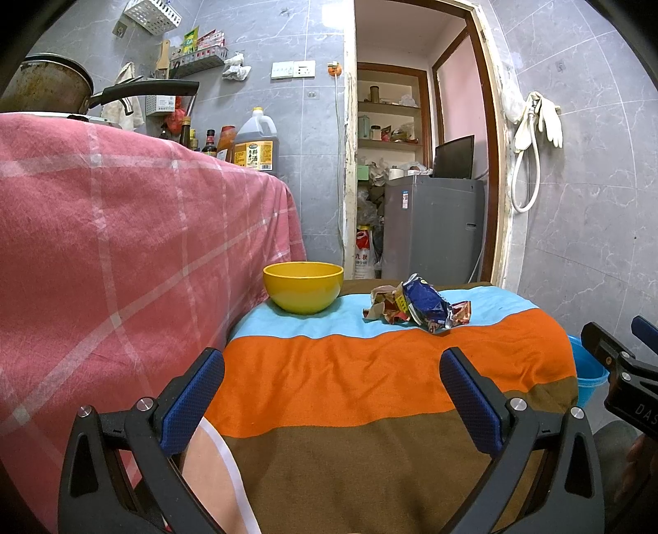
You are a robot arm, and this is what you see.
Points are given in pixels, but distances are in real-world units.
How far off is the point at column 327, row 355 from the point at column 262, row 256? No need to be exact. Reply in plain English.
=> Somewhere around 29 cm.
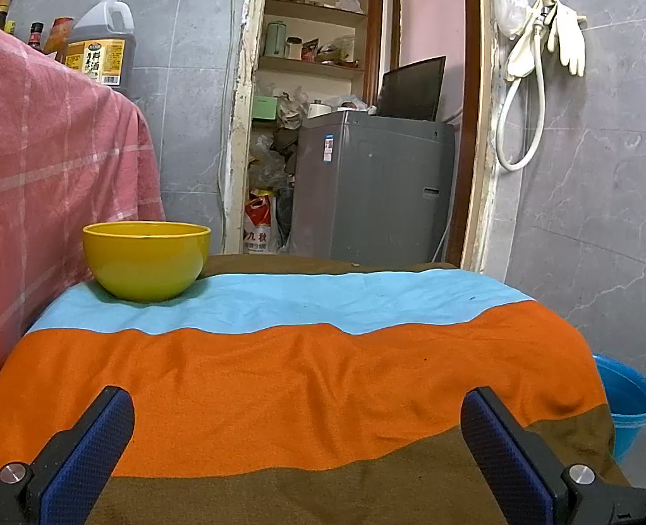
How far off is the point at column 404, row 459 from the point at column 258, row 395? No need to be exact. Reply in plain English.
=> Somewhere around 9 cm.
